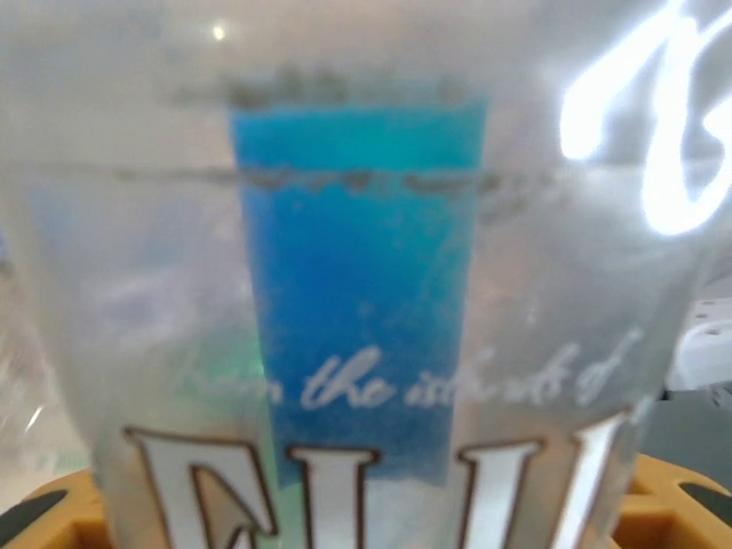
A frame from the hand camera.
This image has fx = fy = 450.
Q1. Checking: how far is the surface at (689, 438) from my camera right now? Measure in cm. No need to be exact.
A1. 57 cm

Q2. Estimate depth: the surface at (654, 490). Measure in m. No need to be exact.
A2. 0.06 m

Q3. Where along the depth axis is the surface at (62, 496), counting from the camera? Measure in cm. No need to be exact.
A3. 6 cm

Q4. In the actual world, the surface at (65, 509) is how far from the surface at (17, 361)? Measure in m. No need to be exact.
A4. 0.30 m

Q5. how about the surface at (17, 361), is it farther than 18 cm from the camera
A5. yes

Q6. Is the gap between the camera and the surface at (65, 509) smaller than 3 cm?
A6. no

